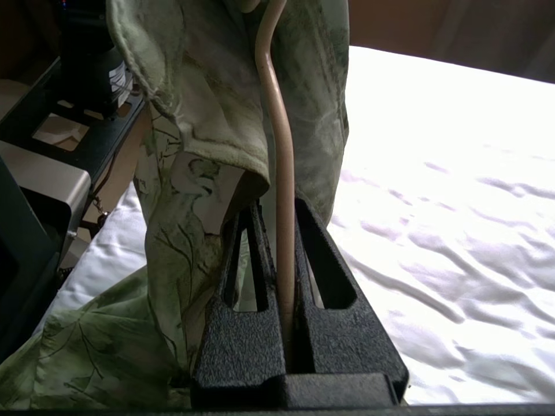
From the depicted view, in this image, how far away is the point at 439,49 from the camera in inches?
57.66

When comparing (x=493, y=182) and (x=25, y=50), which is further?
(x=25, y=50)

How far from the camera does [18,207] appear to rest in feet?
1.03

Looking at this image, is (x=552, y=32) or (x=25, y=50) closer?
(x=552, y=32)

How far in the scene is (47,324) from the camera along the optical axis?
334mm

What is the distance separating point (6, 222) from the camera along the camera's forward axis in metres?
0.30

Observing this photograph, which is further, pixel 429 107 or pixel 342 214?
pixel 429 107

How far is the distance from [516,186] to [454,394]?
0.29m

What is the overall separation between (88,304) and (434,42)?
1.52m

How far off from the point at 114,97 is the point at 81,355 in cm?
37.6

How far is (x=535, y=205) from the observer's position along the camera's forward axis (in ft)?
1.62

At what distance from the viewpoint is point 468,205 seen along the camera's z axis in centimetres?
48.5

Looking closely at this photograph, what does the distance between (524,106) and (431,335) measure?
1.380 ft

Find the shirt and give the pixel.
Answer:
(195, 127)

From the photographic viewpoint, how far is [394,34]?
1446 millimetres

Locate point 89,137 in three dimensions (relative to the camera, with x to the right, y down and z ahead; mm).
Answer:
(-272, -102, 510)

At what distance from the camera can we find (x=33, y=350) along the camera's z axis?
32.2 cm

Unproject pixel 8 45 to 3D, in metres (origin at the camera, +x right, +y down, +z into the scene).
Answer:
(-1.145, -0.696, 1.466)
